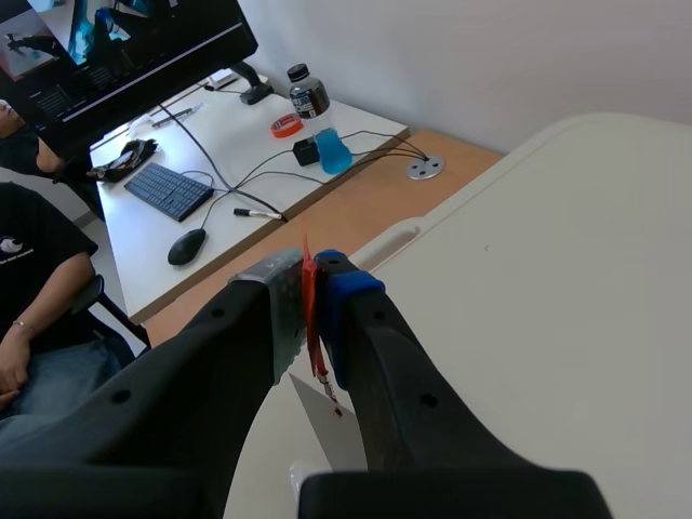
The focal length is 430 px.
Which has the larger distance to the camera, the person at (x=31, y=269) or the spot at (x=316, y=211)?
Answer: person at (x=31, y=269)
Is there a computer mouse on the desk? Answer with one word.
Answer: Yes
Checking: how far is the keyboard at (x=170, y=190) from my camera right now? (in millimeters)
Answer: 1103
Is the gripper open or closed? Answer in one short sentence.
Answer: The gripper is closed on a thin red object.
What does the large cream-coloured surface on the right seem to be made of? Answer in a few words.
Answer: Hard plastic
which is nearer, the spot at (x=372, y=29) or the spot at (x=613, y=271)
Answer: spot at (x=613, y=271)
Can you tell how much farther the camera is from the spot at (x=236, y=211) than from the spot at (x=449, y=49)? (in millimeters)
Answer: 210
